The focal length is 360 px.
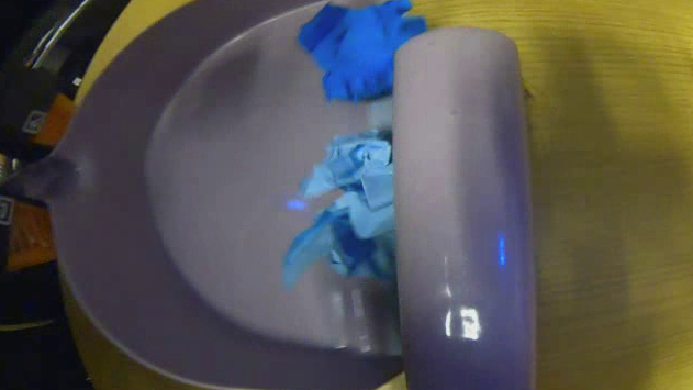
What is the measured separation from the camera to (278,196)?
168mm

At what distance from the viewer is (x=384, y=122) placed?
15.1 cm

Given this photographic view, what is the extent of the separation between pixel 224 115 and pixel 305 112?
0.184 ft

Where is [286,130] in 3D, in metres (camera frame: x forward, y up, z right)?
(0.172, 0.037, -0.031)

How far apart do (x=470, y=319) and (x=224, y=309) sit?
14.3 centimetres

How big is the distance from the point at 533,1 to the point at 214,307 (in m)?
0.239

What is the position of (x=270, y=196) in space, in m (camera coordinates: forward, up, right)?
(0.170, 0.001, -0.037)

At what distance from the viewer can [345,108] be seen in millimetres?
161

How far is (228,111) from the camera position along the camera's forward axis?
0.626 ft

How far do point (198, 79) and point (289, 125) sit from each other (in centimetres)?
9.5

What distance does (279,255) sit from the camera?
16.4cm

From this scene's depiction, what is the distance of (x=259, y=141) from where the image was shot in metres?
0.178

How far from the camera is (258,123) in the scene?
18.0 centimetres

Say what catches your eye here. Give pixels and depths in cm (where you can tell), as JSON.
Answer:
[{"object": "dark blue wad", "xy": [358, 48]}, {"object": "dustpan", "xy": [199, 189], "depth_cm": 19.0}, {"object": "broom", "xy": [464, 234]}]

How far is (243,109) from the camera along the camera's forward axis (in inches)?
7.35
